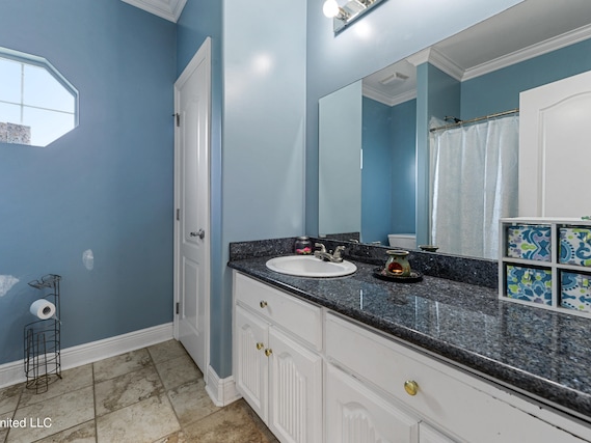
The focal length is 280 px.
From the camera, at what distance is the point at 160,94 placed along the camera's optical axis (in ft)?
7.42

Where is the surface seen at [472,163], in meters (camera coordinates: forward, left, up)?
(1.14, -0.72, 0.24)

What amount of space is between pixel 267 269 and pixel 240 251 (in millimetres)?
310

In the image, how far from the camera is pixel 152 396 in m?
1.64

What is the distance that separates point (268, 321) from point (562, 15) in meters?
1.57

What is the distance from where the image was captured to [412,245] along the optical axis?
1.33 metres

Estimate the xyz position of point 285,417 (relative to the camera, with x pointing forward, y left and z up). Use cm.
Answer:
(117, 4, -83)

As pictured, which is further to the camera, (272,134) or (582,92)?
(272,134)

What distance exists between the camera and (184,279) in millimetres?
2178

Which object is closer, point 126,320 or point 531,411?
point 531,411

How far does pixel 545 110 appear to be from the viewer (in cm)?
96

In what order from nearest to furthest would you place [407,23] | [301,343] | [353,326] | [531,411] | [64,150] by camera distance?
[531,411], [353,326], [301,343], [407,23], [64,150]

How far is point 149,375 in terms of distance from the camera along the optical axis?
186 cm

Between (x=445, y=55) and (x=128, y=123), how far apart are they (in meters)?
2.14

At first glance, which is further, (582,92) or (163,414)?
(163,414)

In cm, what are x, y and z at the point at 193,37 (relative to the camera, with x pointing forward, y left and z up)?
(195, 72, 130)

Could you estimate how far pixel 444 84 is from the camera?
123cm

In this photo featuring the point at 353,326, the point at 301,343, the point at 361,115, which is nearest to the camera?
the point at 353,326

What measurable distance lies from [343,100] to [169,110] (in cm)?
150

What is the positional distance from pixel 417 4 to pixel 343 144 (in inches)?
28.7

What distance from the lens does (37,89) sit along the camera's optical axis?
1847 mm

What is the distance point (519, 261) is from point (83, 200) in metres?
2.47

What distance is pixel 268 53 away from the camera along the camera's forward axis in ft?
5.63
